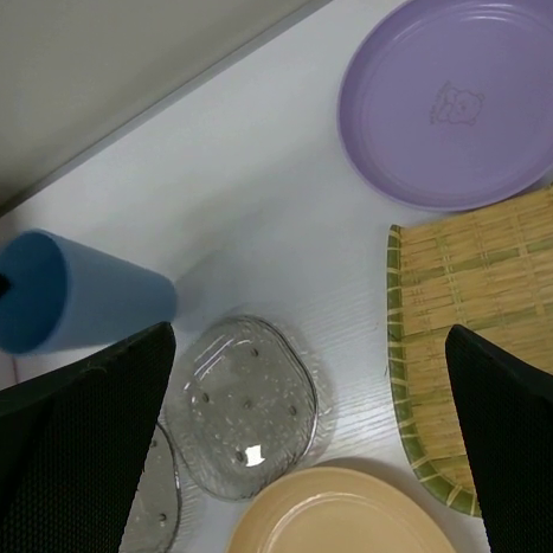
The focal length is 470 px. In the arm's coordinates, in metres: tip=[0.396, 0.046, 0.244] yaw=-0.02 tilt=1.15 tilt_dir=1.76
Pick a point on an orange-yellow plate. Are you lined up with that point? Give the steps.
Orange-yellow plate: pixel (322, 514)
Going straight down, the gripper lands at: (445, 363)
Offset right in the image ~ -0.098 m
Offset up in the image ~ -0.114 m
Image right, in the arm's axes = (cos(yaw), sin(yaw)) = (cos(-0.02), sin(-0.02)) = (1.000, -0.020)
Image up, in the arm's axes = (-sin(yaw), cos(yaw)) = (0.020, 1.000)
Move = offset right * image right + offset up * image up = -0.098 * (1.000, -0.020) + (-0.114) * (0.020, 1.000) = (-0.100, -0.112) m
New position = tip + move = (0.396, 0.046) + (-0.100, -0.112) = (0.296, -0.066) m
Length of the move = sqrt((-0.100)**2 + (-0.112)**2) = 0.150 m
Lined up (within 0.02 m)? 0.150 >= 0.02, so no
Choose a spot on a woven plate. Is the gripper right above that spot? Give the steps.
Woven plate: pixel (525, 271)
Going straight down, the gripper lands at: (445, 363)
Offset right in the image ~ 0.061 m
Offset up in the image ~ 0.061 m
Image right, in the arm's axes = (cos(yaw), sin(yaw)) = (cos(-0.02), sin(-0.02)) = (1.000, -0.020)
Image up, in the arm's axes = (-sin(yaw), cos(yaw)) = (0.020, 1.000)
Move = offset right * image right + offset up * image up = 0.061 * (1.000, -0.020) + 0.061 * (0.020, 1.000) = (0.062, 0.060) m
New position = tip + move = (0.396, 0.046) + (0.062, 0.060) = (0.458, 0.106) m
Length of the move = sqrt(0.062**2 + 0.060**2) = 0.086 m
Lined up (within 0.02 m)? 0.086 >= 0.02, so no
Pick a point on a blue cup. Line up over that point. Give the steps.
Blue cup: pixel (75, 296)
Going straight down, the gripper lands at: (445, 363)
Offset right in the image ~ -0.200 m
Offset up in the image ~ 0.037 m
Image right, in the arm's axes = (cos(yaw), sin(yaw)) = (cos(-0.02), sin(-0.02)) = (1.000, -0.020)
Image up, in the arm's axes = (-sin(yaw), cos(yaw)) = (0.020, 1.000)
Move = offset right * image right + offset up * image up = -0.200 * (1.000, -0.020) + 0.037 * (0.020, 1.000) = (-0.199, 0.041) m
New position = tip + move = (0.396, 0.046) + (-0.199, 0.041) = (0.197, 0.087) m
Length of the move = sqrt((-0.199)**2 + 0.041**2) = 0.203 m
Lined up to begin with (within 0.02 m)? 0.203 >= 0.02, so no
